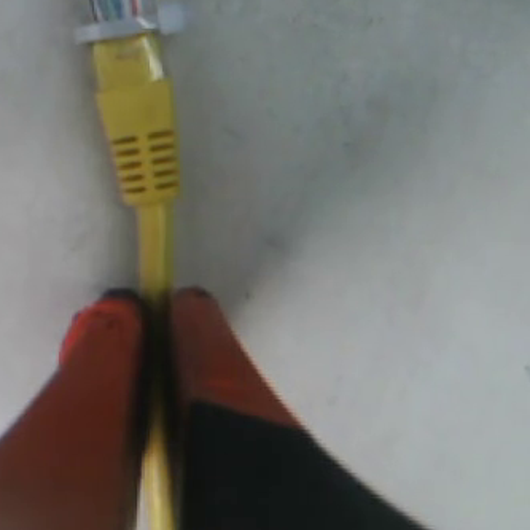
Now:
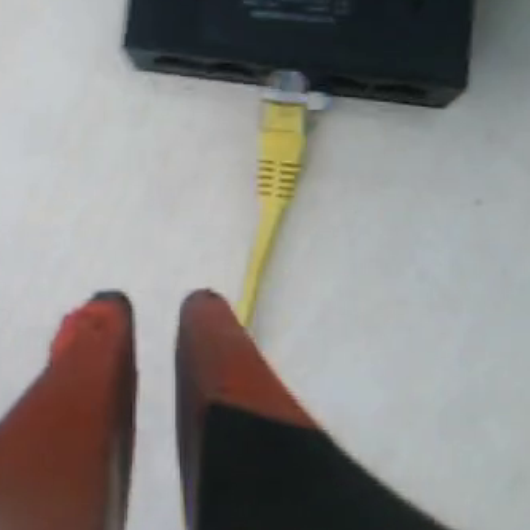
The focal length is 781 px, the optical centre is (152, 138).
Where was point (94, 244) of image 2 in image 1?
out of view
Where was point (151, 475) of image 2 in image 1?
out of view
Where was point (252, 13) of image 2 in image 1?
out of view
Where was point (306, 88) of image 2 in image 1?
moved
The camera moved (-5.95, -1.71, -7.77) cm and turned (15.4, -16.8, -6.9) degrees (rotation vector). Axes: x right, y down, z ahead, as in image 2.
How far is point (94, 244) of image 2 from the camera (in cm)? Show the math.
In image 1: out of view, so can't triangulate
Depth ≈ 21.1 cm
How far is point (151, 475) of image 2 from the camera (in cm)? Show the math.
In image 1: out of view, so can't triangulate
Depth ≈ 20.1 cm
